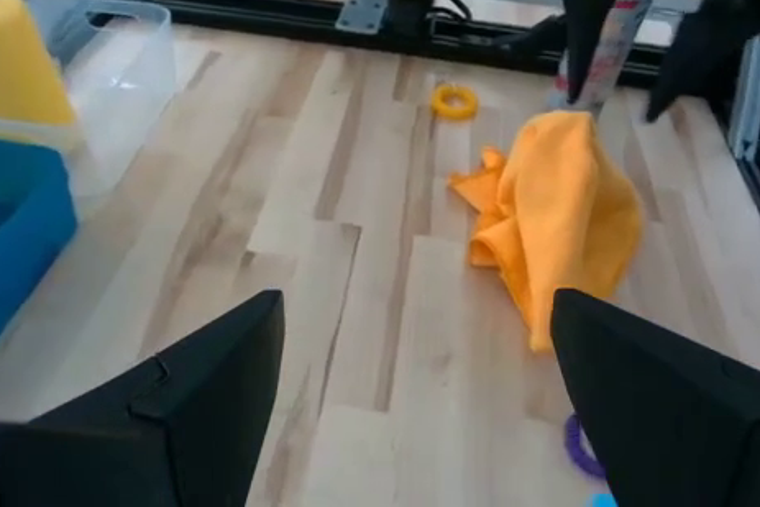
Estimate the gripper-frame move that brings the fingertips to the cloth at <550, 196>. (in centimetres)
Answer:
11.1cm right, 5.6cm down, 25.3cm forward
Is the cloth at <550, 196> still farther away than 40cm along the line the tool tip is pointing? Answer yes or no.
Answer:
no
